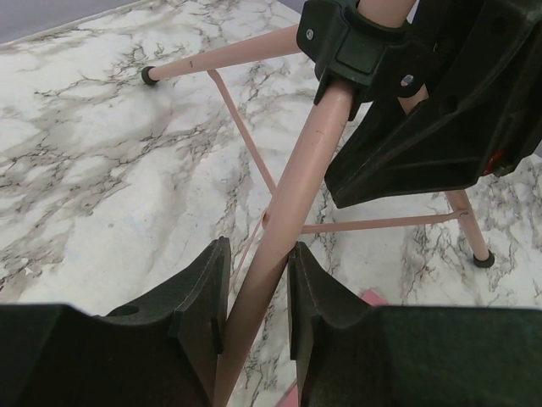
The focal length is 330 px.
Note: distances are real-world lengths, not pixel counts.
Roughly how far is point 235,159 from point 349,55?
248mm

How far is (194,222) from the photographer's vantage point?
1.002 ft

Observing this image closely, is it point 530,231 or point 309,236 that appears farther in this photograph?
point 530,231

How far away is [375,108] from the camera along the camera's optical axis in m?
0.179

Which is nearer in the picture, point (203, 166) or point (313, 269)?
point (313, 269)

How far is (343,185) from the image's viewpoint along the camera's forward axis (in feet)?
0.632

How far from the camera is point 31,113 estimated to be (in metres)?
0.326

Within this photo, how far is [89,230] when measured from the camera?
0.275 meters

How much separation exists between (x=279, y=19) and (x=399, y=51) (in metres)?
0.522

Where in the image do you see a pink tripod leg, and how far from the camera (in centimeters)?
[296, 203], 12.9 centimeters

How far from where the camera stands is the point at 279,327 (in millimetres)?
272

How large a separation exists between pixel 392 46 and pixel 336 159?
7.7cm

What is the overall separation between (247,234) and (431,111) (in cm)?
20.0

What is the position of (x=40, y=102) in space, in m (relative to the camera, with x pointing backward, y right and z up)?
(-0.336, -0.239, 0.108)

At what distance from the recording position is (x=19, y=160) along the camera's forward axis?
29.4 cm

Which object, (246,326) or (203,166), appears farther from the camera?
(203,166)

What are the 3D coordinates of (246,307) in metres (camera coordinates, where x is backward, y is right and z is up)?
(-0.125, -0.011, -0.038)

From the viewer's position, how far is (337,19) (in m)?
0.126
